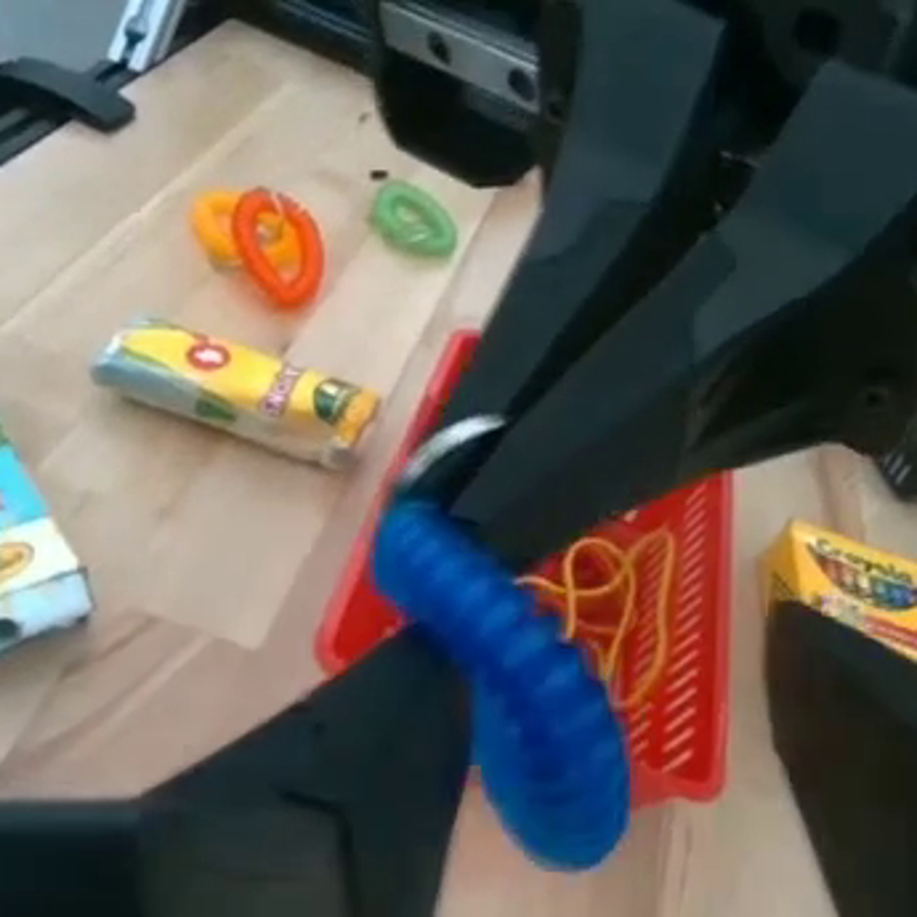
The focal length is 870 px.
<question>Relative to the gripper, where exactly is the red tray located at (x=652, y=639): left/right, above/below, ahead/behind? Round it. Spell it out.</question>
<answer>Right: two centimetres, down: ten centimetres, forward: seventeen centimetres.</answer>
<question>Are my fingertips within 10 centimetres of the crayon box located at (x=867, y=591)? Answer yes or no.</question>
<answer>No.</answer>
